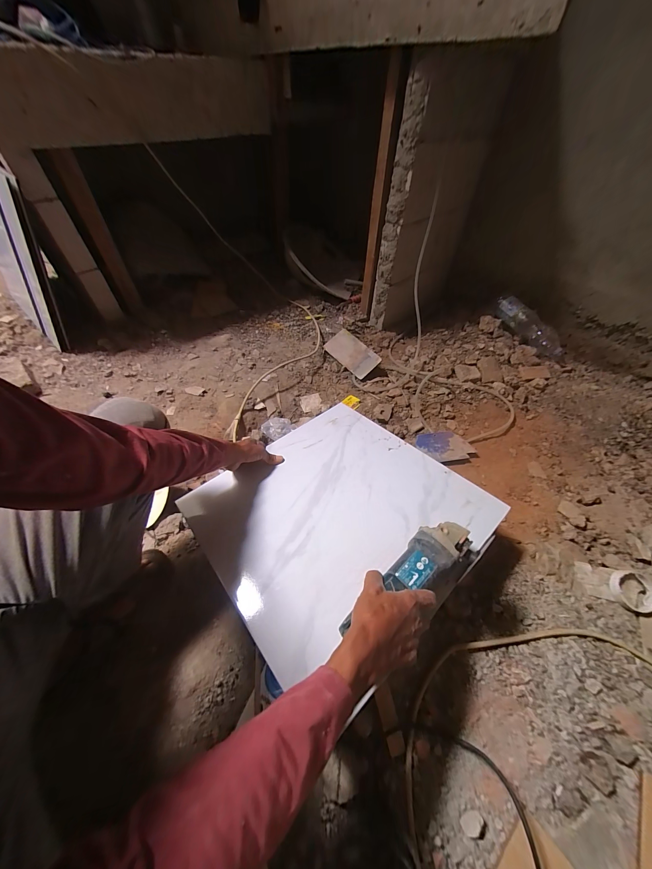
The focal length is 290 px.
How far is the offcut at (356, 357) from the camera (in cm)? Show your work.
Edge pixels: (332, 337), (372, 371)
Real size ≈ 19.8 cm
Size in the image = √((372 - 332)² + (371 - 337)²) = 52 px
Depth = focal length · real size / size in the image = 290 · 19.8 / 52 = 110.4 cm
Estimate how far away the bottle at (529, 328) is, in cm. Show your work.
Edge pixels: (498, 299), (560, 356)
Real size ≈ 33.2 cm
Size in the image = √((560 - 498)² + (356 - 299)²) = 84 px
Depth = focal length · real size / size in the image = 290 · 33.2 / 84 = 114.6 cm
